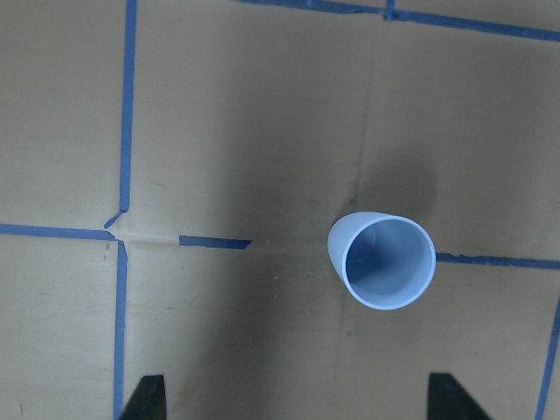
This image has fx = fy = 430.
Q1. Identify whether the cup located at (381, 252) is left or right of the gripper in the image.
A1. Looks like right.

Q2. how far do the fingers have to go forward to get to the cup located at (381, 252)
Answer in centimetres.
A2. I'd say 28 centimetres.

